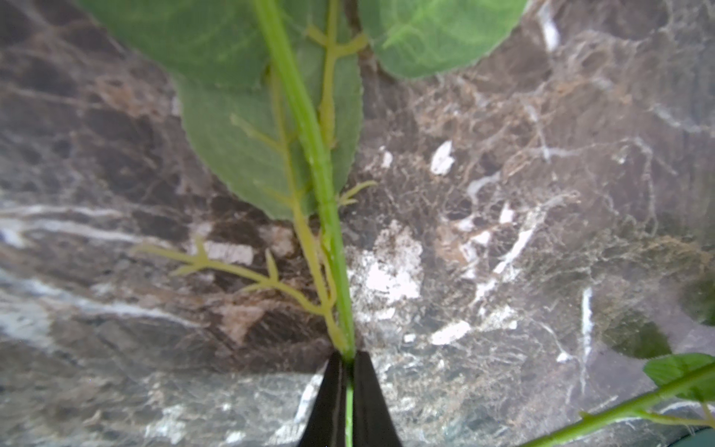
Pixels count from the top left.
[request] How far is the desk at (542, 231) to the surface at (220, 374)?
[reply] 11.0 centimeters or so.
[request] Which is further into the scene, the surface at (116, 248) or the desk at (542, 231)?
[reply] The desk at (542, 231), by depth.
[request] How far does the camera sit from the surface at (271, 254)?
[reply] Close to 6.4 centimeters.
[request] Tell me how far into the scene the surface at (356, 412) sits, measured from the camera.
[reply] Estimated at 6.6 centimeters.
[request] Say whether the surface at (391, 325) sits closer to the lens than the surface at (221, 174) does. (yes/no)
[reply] No
